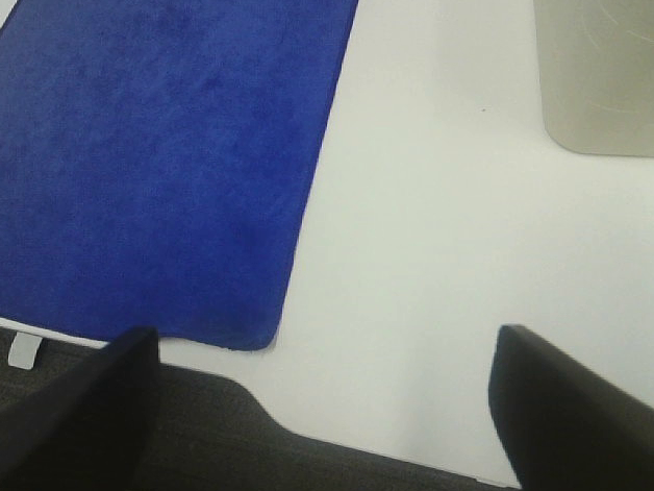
<question>What's the distance to pixel (x=55, y=465) from the camera position? (Unit: mm)</question>
<answer>77 millimeters from the camera.</answer>
<question>Find the difference in distance from the camera, pixel (x=509, y=293) versus pixel (x=127, y=469). (Unit: mm)</question>
<answer>Pixel (x=509, y=293) is farther by 259 millimeters.</answer>
<question>How far into the scene is pixel (x=485, y=65), counting from the camera? (Unit: mm)</question>
<answer>430 millimeters from the camera.</answer>
<question>What's the range from the camera to pixel (x=122, y=325)? (Unit: mm)</question>
<answer>I'd say 376 millimeters.</answer>
<question>Distance of pixel (x=127, y=469) relative to pixel (x=162, y=119)? (Unit: mm)</question>
<answer>Approximately 376 millimeters.</answer>
<question>Find the distance between pixel (x=181, y=341) and the camera. (Unit: mm)</question>
<answer>I'd say 370 millimeters.</answer>
<question>Has pixel (x=162, y=119) got more than 1000 millimeters of space between it and the camera?</question>
<answer>no</answer>
<question>What's the distance between pixel (x=181, y=341) and pixel (x=122, y=325)? (Unit: mm)</question>
<answer>My estimate is 46 millimeters.</answer>
